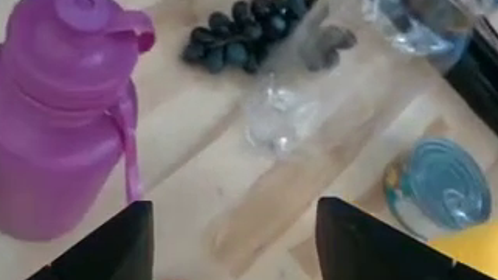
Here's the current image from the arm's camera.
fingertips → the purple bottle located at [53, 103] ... 10.3 cm
